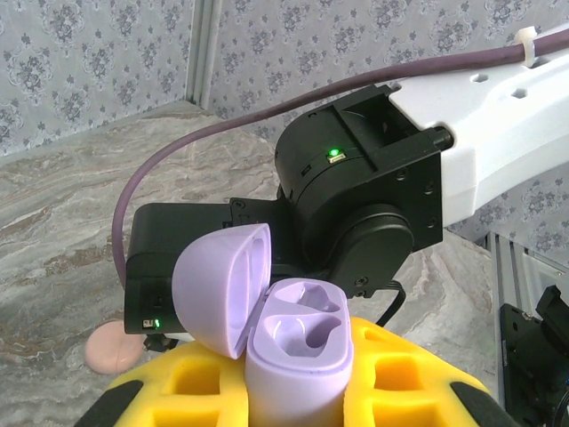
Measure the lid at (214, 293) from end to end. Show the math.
True size ~ 2.5 cm
Endpoints: (196, 340), (241, 227)
Size in pixels = sqrt((241 - 196)**2 + (340 - 227)**2) = 122 px
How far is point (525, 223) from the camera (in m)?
0.68
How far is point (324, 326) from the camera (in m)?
0.07
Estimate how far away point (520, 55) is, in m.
0.15
